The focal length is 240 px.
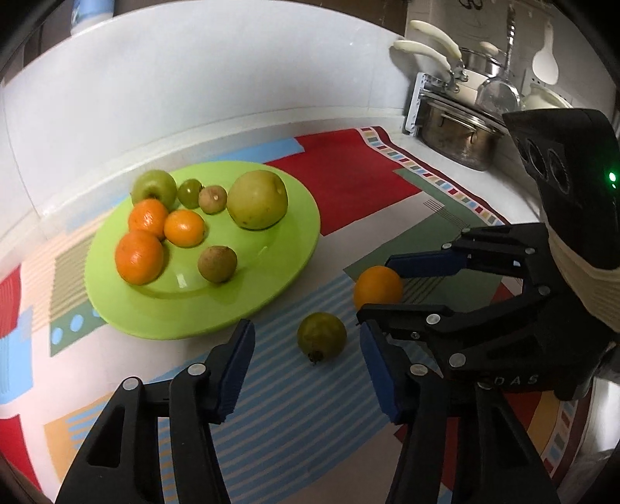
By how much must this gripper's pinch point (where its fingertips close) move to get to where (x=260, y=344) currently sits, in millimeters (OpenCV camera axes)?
(-28, 15, 8)

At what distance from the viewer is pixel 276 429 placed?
4.11 inches

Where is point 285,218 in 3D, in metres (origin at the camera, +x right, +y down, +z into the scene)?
(-0.018, -0.038, 0.199)

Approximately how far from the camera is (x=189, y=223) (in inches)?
6.59

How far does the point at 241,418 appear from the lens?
106 millimetres

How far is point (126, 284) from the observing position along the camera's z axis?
14.3 centimetres

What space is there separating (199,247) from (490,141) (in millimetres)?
561

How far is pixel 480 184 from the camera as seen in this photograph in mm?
348

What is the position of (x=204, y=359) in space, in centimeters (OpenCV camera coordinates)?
(-6.3, 5.9, 12.8)

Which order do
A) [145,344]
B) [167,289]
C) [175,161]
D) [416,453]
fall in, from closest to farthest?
[416,453], [145,344], [167,289], [175,161]

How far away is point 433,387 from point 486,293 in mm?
170

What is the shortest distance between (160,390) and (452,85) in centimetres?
61.8

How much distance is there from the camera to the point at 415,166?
0.339m

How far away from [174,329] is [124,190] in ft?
0.721

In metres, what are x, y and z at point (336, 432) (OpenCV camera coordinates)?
(0.016, 0.092, 0.105)

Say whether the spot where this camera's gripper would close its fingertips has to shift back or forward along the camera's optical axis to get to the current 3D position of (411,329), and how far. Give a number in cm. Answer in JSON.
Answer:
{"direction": "back", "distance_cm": 2.7}

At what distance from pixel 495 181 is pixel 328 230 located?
45.6 centimetres

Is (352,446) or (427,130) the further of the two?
(427,130)

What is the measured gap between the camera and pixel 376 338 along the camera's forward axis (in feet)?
0.318

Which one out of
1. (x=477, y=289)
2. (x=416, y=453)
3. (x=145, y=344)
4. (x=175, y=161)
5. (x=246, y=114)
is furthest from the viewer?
(x=246, y=114)

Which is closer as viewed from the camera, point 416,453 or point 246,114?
point 416,453

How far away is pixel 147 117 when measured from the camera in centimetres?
19.6

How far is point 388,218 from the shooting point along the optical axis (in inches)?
9.17

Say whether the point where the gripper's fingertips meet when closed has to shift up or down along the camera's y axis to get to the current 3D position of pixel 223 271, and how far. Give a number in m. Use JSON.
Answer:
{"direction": "up", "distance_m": 0.030}

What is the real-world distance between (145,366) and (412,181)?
1.186ft

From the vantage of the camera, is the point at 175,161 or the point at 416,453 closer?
the point at 416,453

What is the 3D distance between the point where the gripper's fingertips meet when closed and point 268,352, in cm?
3.0
